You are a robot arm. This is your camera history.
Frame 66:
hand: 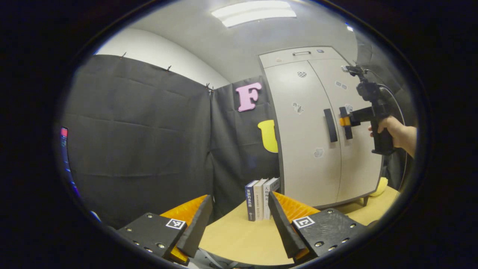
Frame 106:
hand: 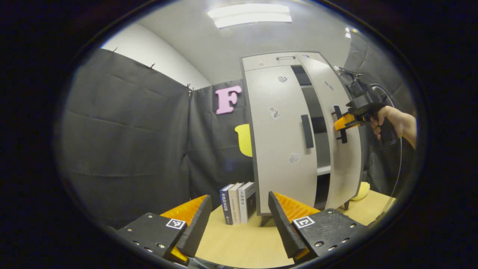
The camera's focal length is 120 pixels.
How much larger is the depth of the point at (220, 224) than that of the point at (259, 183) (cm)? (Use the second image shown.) Roughly 10.2 cm.
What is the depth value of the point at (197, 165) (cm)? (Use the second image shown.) Approximately 106.2 cm.
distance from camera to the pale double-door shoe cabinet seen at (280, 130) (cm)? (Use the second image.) About 46.1 cm from the camera.
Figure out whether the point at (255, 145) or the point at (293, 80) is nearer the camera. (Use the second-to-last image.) The point at (293, 80) is nearer.
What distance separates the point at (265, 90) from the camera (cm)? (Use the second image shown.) 50.3 cm, roughly.
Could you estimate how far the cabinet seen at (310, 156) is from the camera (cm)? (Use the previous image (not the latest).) About 41.4 cm.
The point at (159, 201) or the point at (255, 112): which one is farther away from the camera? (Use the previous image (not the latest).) the point at (255, 112)
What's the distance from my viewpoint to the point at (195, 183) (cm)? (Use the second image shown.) I'd say 102.3 cm.
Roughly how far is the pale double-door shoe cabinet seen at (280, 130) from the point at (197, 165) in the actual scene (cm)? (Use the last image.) About 88.4 cm, straight-line.
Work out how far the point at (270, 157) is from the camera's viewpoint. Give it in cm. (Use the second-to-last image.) The camera is 98.2 cm from the point at (270, 157).
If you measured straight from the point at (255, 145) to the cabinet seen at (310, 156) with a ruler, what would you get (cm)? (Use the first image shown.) approx 64.9 cm
